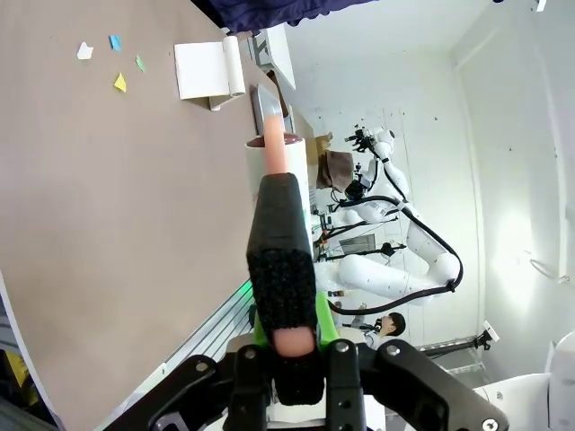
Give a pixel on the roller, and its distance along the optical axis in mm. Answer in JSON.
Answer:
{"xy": [277, 153], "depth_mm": 155}

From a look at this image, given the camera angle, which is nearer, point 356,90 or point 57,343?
point 57,343

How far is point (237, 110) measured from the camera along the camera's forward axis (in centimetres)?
74.6

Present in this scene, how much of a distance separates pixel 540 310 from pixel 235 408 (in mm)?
3318

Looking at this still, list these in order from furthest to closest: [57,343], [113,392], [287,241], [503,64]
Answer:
1. [503,64]
2. [113,392]
3. [57,343]
4. [287,241]

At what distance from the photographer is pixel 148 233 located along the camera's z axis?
0.373m

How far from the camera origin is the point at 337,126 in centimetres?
412.6

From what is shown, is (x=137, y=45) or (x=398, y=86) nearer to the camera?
(x=137, y=45)

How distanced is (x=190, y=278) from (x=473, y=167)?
13.777ft

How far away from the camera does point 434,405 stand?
8.3cm

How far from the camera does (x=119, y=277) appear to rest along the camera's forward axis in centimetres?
31.1

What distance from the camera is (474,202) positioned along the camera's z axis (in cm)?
378.1

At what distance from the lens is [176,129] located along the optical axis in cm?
46.0

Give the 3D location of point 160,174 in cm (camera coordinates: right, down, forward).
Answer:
(-18.1, -7.8, 41.1)

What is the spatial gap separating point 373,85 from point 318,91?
74.6cm

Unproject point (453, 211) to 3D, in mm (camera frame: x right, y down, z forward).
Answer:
(2076, -273, 3884)

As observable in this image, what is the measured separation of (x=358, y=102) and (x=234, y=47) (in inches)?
153.78

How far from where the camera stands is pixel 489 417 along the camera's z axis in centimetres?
6.8
